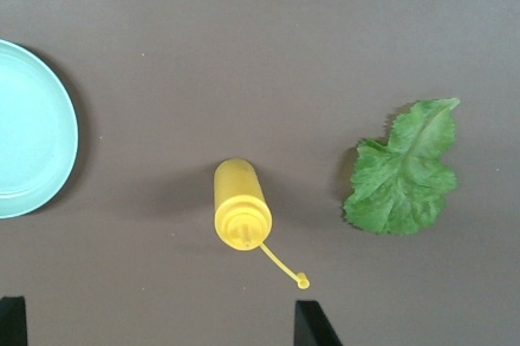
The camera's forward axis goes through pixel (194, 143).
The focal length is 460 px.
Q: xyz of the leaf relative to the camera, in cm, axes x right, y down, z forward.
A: (23.0, 4.3, 50.4)
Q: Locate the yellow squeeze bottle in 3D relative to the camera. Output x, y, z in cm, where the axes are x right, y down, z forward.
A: (3.9, 5.6, 36.9)
